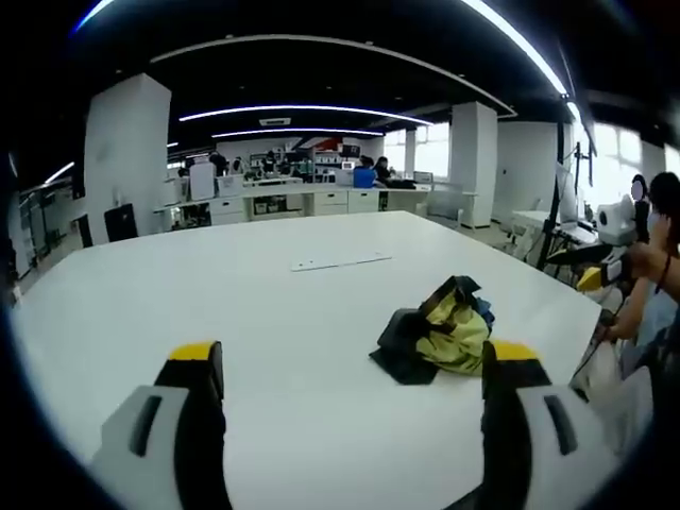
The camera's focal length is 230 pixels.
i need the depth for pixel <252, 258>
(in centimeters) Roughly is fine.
64 centimeters

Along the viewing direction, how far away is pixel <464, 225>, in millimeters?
3924 millimeters

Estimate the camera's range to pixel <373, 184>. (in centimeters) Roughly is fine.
278 centimeters

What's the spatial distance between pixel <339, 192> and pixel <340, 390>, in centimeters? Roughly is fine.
238 centimeters

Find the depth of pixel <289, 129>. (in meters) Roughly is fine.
5.27 meters

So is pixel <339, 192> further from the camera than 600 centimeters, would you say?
no

